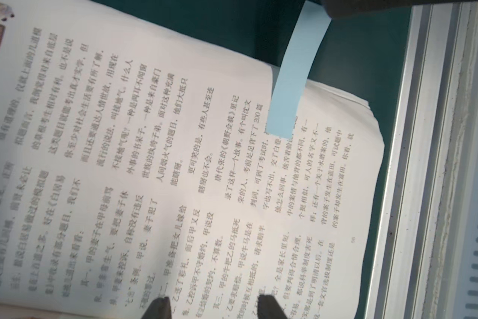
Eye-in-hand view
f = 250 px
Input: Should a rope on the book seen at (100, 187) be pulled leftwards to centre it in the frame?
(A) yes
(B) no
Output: B
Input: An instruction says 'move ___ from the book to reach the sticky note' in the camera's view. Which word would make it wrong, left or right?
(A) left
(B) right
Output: A
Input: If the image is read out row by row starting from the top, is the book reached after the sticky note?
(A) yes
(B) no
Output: A
